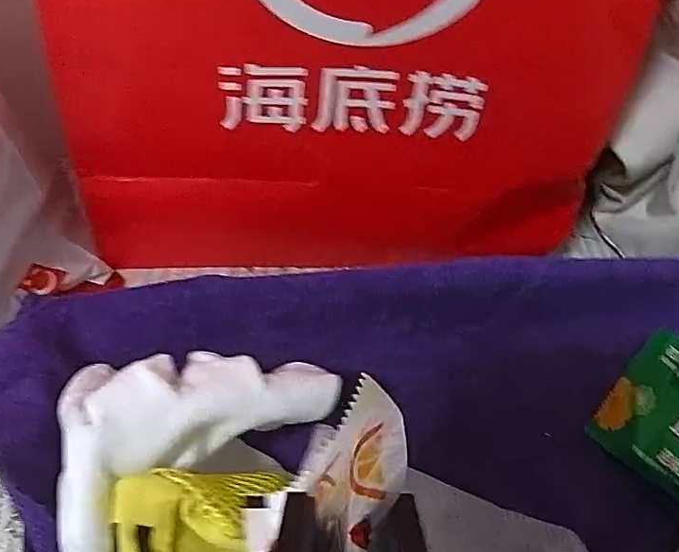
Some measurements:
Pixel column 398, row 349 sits 23.0 centimetres from the camera.
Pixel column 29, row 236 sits 23.1 centimetres from the camera.
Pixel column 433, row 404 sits 22.1 centimetres from the camera.
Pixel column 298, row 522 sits 9.8 centimetres from the camera.
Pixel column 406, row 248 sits 25.8 centimetres from the camera.
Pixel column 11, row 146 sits 21.1 centimetres from the camera.
